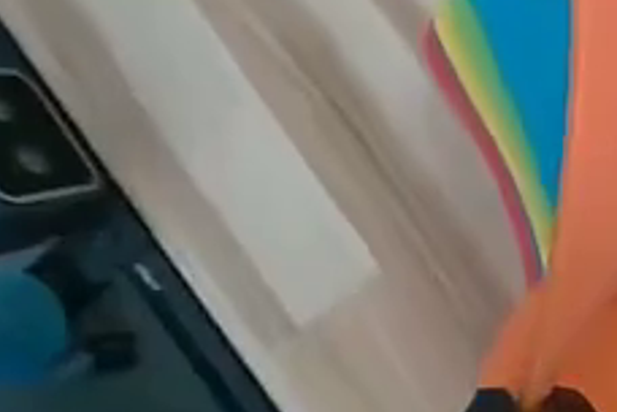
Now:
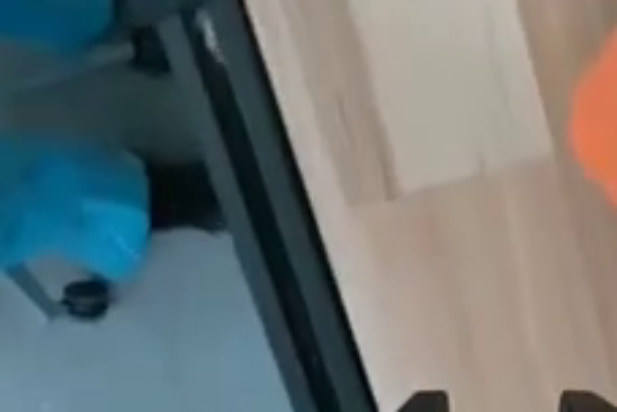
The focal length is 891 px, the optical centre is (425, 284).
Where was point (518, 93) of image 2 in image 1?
[346, 240]
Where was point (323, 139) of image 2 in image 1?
[237, 314]
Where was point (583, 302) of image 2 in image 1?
[436, 356]
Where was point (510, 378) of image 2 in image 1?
out of view
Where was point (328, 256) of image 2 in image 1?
[266, 390]
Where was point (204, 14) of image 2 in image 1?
[138, 265]
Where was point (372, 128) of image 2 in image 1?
[265, 295]
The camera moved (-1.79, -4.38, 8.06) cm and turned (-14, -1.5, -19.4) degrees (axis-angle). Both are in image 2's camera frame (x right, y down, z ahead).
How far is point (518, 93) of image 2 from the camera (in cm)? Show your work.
Same point in image 1: (346, 240)
Lens distortion: small
With the camera's turn undone = (346, 240) rotated by (14, 1.5, 19.4) degrees = (424, -2)
Parallax in y = -2 - 93 = -95 px
Pixels from centre = -2 - 284 = -286 px
Depth = (focal length * move down - pixels from centre * move ahead) / parallax = (891 * (-4.38) - (-286) * 8.06) / (-95) = (-3902.58 - (-2305.16)) / (-95) = -1597.42 / (-95) = 16.8 cm
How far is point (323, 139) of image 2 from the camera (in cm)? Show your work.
Same point in image 1: (237, 314)
Lens distortion: small
With the camera's turn undone = (237, 314) rotated by (14, 1.5, 19.4) degrees = (294, 35)
Parallax in y = 35 - 139 = -104 px
Pixels from centre = 35 - 284 = -249 px
Depth = (focal length * move down - pixels from centre * move ahead) / parallax = (891 * (-4.38) - (-249) * 8.06) / (-104) = (-3902.58 - (-2006.94)) / (-104) = -1895.64 / (-104) = 18.2 cm
